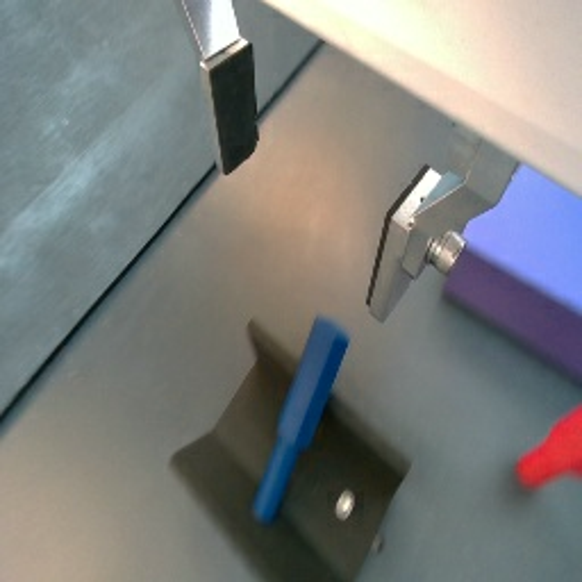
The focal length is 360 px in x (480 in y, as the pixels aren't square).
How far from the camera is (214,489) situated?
218 mm

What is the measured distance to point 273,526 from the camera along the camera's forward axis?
218 mm

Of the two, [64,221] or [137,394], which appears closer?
[137,394]

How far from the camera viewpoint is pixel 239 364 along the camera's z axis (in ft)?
0.93

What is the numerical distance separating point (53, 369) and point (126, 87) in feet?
0.67

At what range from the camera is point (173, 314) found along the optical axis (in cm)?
30.9

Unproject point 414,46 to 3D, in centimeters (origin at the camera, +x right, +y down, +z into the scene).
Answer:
(2.4, -3.4, 6.5)

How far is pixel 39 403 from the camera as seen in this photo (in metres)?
0.29

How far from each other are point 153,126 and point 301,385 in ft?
0.83

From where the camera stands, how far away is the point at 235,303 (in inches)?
12.08

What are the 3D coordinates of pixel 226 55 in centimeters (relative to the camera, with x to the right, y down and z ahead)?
(-2.4, -7.4, 14.7)

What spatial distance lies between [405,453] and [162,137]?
30.1cm

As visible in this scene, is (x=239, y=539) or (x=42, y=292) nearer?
(x=239, y=539)

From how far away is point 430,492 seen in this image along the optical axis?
233 mm

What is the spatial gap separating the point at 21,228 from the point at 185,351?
0.512 feet

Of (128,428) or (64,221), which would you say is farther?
(64,221)

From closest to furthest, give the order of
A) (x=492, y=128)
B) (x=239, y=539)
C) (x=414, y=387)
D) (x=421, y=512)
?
(x=492, y=128)
(x=239, y=539)
(x=421, y=512)
(x=414, y=387)

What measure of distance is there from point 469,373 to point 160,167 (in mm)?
304

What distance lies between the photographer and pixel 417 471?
0.24 metres

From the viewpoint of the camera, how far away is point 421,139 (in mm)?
360

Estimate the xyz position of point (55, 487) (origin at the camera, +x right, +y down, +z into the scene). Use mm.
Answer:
(-170, 110, 260)

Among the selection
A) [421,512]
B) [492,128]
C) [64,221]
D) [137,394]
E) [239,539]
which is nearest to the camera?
[492,128]

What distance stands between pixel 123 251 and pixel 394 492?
271 mm
